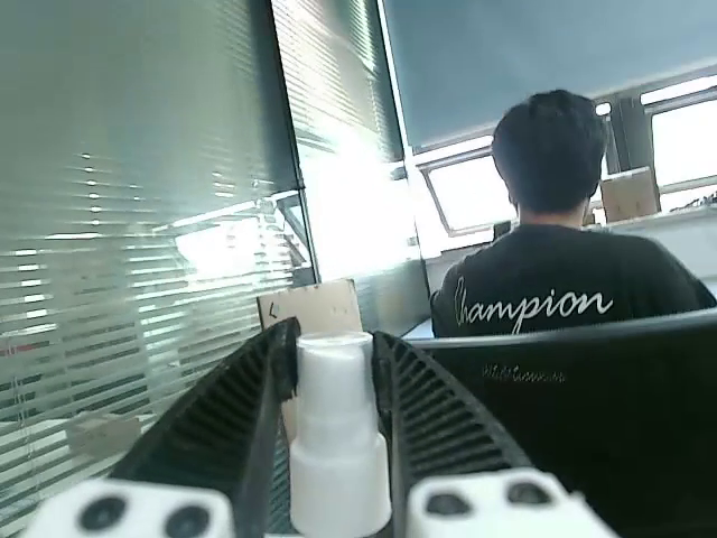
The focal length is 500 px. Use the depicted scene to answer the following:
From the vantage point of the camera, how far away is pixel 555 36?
6.054ft

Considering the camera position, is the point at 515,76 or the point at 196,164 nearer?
the point at 196,164

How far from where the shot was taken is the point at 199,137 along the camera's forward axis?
1.121 metres

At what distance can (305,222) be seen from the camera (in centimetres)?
141.0

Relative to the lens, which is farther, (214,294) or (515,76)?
(515,76)

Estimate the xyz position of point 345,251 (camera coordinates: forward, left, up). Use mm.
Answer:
(1566, 67, 55)

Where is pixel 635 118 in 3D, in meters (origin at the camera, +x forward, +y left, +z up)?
(1.834, -0.972, 0.547)

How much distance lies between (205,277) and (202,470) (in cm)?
103.5

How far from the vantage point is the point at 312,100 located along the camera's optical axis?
5.029 ft

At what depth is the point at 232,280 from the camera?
113.6cm

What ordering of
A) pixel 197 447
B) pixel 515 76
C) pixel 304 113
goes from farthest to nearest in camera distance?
1. pixel 515 76
2. pixel 304 113
3. pixel 197 447

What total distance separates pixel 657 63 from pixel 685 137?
0.918 ft

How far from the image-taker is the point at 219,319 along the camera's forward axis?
1.083 metres

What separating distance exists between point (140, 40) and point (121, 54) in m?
0.067

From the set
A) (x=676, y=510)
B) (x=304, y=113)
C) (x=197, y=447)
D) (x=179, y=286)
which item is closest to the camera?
(x=197, y=447)

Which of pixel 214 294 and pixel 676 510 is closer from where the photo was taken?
pixel 676 510

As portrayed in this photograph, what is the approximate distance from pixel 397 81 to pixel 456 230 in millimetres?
671

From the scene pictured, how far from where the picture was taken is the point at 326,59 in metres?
1.639

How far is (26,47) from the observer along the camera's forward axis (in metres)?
0.817

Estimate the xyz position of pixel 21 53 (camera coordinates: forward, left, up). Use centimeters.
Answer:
(81.0, 55.7, 34.9)

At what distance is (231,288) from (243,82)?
0.537 metres

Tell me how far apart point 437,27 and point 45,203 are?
5.500 ft

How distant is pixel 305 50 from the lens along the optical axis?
1541mm
